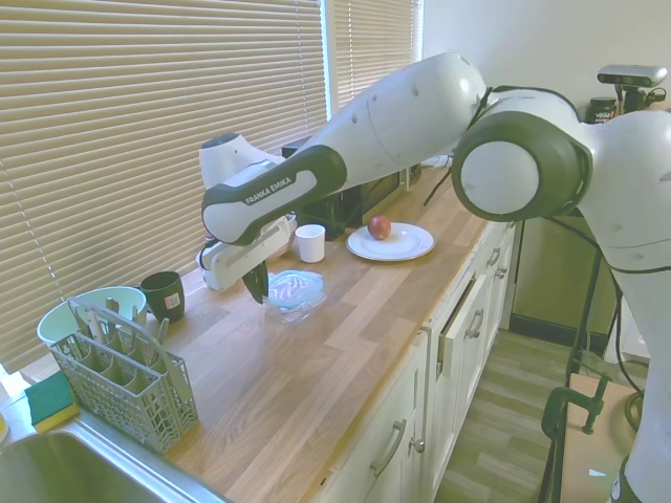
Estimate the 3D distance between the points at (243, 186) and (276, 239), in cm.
27.9
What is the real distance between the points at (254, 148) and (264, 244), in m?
0.209
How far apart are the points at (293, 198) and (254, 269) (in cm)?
32.3
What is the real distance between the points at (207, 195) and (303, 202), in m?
0.159
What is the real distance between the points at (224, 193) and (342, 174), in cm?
17.9
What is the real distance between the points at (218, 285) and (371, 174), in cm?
38.0
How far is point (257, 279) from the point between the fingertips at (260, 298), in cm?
6.0
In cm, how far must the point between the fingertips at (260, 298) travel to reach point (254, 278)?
6.8
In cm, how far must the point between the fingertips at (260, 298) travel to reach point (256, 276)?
6.8
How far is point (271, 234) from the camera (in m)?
0.823
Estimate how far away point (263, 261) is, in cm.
83.4
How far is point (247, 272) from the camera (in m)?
0.808
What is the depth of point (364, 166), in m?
0.502
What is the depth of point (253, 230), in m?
0.586
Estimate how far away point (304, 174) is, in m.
0.510
